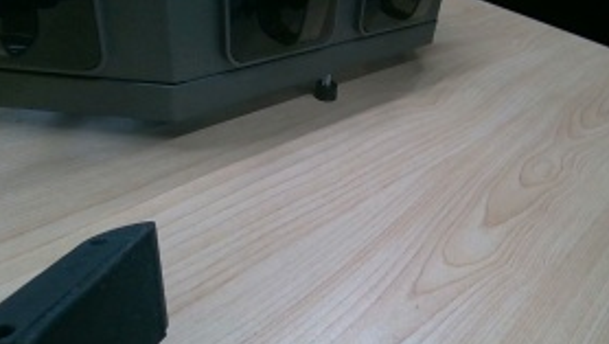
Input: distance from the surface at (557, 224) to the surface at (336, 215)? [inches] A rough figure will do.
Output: Looks like 5 in.
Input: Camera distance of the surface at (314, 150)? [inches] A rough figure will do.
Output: Maybe 11 in.
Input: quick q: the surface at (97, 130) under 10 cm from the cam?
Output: nope
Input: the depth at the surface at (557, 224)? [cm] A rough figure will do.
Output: Approximately 25 cm.
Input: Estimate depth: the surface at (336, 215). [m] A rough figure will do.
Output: About 0.23 m from the camera.
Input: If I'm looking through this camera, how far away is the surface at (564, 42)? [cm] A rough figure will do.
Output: Looks like 62 cm.
